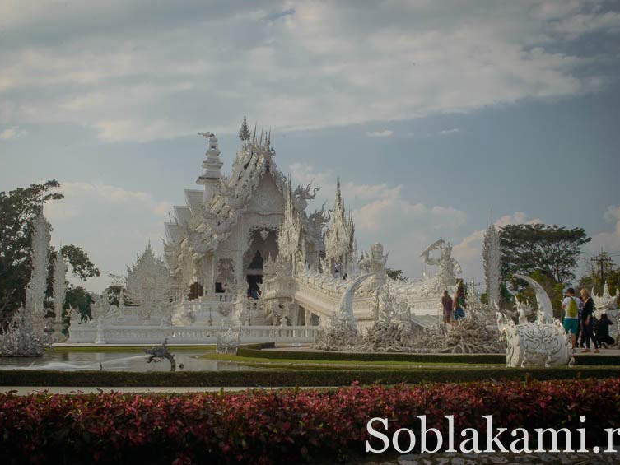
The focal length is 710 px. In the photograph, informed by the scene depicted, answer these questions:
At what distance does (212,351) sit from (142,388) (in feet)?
35.1

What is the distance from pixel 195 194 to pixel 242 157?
9.02 meters

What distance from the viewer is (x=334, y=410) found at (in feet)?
21.0

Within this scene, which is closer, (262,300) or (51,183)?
(262,300)

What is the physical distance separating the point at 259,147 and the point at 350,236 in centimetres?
883

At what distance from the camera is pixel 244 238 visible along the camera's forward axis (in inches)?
1521

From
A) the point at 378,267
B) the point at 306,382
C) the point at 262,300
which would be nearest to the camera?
the point at 306,382

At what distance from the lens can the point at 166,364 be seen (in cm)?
1433

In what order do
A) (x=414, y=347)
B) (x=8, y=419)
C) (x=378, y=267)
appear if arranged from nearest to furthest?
(x=8, y=419) < (x=414, y=347) < (x=378, y=267)

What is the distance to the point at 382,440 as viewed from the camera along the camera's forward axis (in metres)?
6.47

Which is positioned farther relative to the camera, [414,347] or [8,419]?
[414,347]

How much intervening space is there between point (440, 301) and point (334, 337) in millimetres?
4706

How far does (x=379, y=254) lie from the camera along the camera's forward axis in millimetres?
22586

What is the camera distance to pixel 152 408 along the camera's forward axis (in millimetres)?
6229

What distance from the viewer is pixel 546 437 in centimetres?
691

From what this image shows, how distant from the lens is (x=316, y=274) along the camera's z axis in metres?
28.4

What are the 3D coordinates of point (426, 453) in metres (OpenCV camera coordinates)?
(1.06, 2.03, 6.48)

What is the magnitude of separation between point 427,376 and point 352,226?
2475cm

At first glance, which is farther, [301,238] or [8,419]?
[301,238]

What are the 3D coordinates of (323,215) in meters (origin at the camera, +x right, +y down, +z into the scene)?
(0.73, -0.96, 39.20)

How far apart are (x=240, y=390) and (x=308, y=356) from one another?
6443 mm

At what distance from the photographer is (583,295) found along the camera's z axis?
50.3 ft

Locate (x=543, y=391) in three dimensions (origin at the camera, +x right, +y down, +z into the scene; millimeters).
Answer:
(2338, 1589, 7078)
